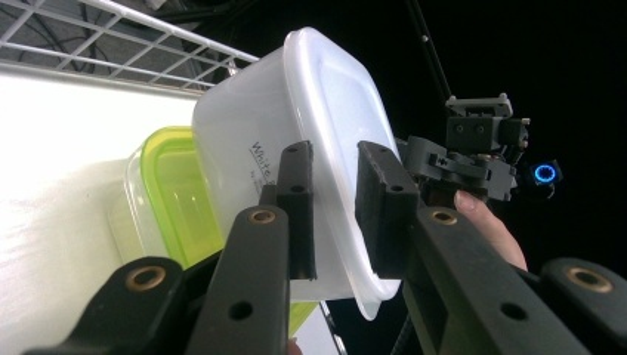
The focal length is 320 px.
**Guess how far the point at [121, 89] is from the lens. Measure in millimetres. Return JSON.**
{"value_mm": 181}

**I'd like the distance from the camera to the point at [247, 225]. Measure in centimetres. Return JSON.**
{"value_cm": 6.7}

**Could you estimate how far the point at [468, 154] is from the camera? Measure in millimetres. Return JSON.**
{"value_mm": 288}

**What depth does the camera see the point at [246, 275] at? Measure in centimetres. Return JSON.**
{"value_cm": 5.3}

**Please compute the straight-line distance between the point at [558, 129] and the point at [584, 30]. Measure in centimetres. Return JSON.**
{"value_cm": 28.1}

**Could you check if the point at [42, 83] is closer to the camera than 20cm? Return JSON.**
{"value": true}

